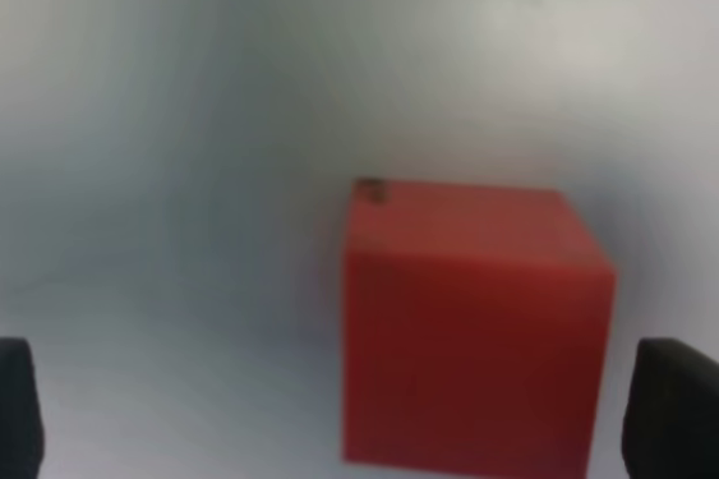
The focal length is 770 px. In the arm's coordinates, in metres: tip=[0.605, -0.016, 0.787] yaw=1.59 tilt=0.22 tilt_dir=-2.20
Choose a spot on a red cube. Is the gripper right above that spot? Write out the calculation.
Red cube: pixel (470, 332)
Where the gripper would land: (338, 366)
Gap right in the picture: about 0.021 m
Gap up in the picture: about 0.008 m
Picture right, in the arm's axes = (cos(yaw), sin(yaw)) = (cos(1.59), sin(1.59)) = (-0.019, 1.000)
Picture up, in the arm's axes = (-sin(yaw), cos(yaw)) = (-1.000, -0.019)
Move = gap right * picture right + gap up * picture up = 0.021 * (-0.019, 1.000) + 0.008 * (-1.000, -0.019) = (-0.008, 0.021) m
New position = tip + move = (0.605, -0.016) + (-0.008, 0.021) = (0.597, 0.005) m
Distance to move = sqrt((-0.008)^2 + 0.021^2) = 0.022 m
Lined up (within 0.02 m)? 0.022 >= 0.02, so no
